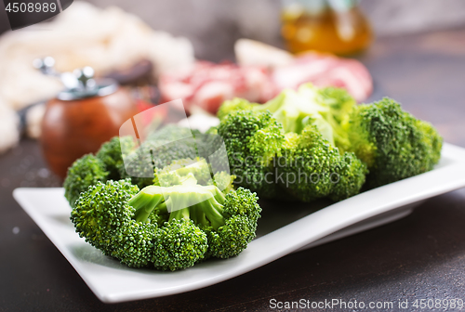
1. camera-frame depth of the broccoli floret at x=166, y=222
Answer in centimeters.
34.4 cm
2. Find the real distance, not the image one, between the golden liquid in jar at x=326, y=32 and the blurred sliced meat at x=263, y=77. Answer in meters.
0.148 m
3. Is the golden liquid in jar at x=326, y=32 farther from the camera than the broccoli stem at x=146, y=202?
yes
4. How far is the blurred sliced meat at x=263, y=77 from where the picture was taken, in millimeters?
587 mm
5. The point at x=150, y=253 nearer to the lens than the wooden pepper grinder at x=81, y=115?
yes
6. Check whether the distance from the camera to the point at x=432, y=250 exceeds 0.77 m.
no
